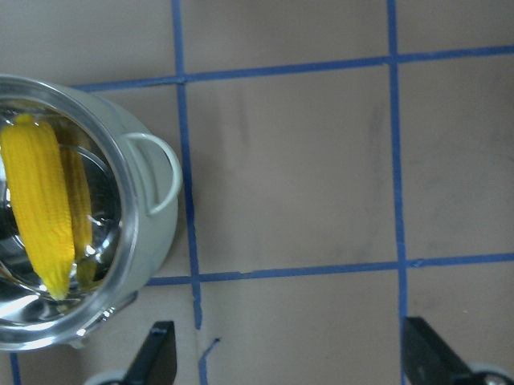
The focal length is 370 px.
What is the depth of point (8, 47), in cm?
43.5
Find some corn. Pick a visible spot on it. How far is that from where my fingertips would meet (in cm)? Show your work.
Where the fingertips would meet: at (286, 327), depth ≈ 16.0 cm
Corn: at (29, 146), depth ≈ 35.2 cm
Ahead = object depth − fingertip depth = 35.2 − 16.0 = 19.2 cm
Right of the fingertips ≈ -22.9 cm
Down from the fingertips ≈ -10.3 cm
Straight-line distance = √(ahead² + right² + down²) = √(19.2² + (-22.9)² + (-10.3)²) = 31.6 cm
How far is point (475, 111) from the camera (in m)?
0.418
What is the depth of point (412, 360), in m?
0.135
